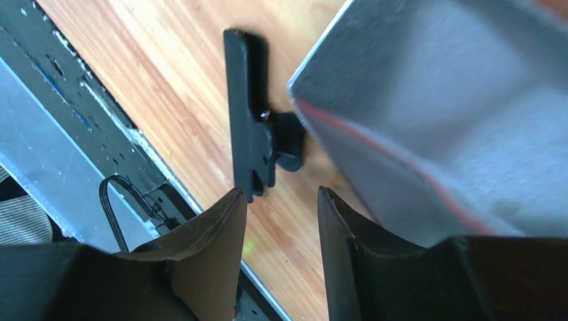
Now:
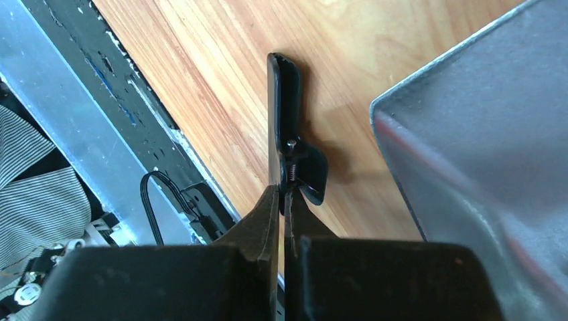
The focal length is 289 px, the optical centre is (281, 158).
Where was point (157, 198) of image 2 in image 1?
[120, 208]
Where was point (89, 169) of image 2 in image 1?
[45, 191]
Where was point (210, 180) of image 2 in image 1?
[173, 179]
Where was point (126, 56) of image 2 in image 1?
[76, 56]
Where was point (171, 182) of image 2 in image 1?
[132, 187]
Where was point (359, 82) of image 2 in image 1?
[301, 51]
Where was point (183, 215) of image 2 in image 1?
[148, 222]
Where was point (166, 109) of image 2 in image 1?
[122, 108]
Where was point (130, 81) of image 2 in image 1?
[82, 84]
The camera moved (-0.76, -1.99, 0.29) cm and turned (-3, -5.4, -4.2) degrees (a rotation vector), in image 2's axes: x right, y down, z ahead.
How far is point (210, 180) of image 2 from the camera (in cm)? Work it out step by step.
Match in image 1: (173, 179)
Lens distortion: small
Without the rotation = (173, 179) rotated by (3, 5.4, 4.2) degrees = (203, 157)
Disparity in y = 157 - 180 = -23 px
Pixels from centre = 157 - 158 = -1 px
Depth = (focal length * move down - pixels from centre * move ahead) / disparity = (289 * (-1.99) - (-1) * 0.29) / (-23) = (-575.11 - (-0.29)) / (-23) = -574.82 / (-23) = 25.0 cm
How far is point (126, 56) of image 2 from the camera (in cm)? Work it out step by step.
Match in image 1: (76, 56)
Lens distortion: small
Without the rotation = (76, 56) rotated by (3, 5.4, 4.2) degrees = (119, 32)
Disparity in y = 32 - 56 = -24 px
Pixels from centre = 32 - 158 = -126 px
Depth = (focal length * move down - pixels from centre * move ahead) / disparity = (289 * (-1.99) - (-126) * 0.29) / (-24) = (-575.11 - (-36.54)) / (-24) = -538.57 / (-24) = 22.4 cm
